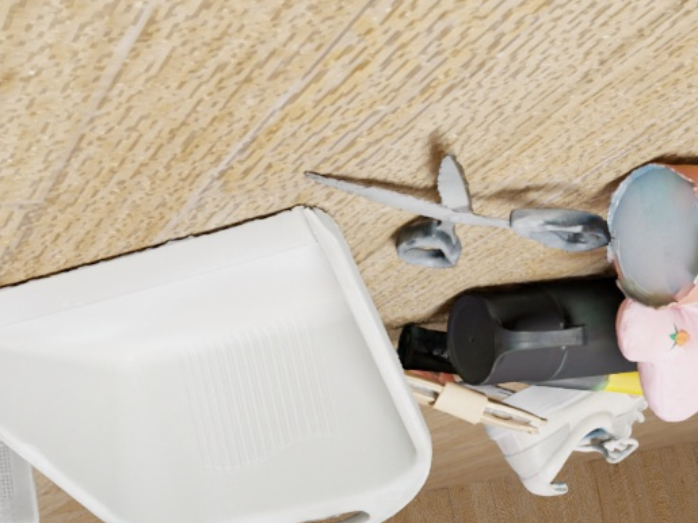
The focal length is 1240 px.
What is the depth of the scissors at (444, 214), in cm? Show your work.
Opposite edges: (308, 173), (608, 243)
True size across the view ~ 13.8 cm
Size in pixels = sqrt((608 - 308)**2 + (243 - 173)**2) = 308 px
Depth = focal length * true size / size in pixels = 1240 * 13.8 / 308 = 55.6 cm
